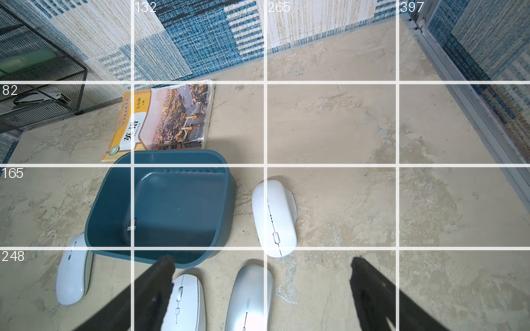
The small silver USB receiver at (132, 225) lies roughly 374 millimetres from the fingertips.
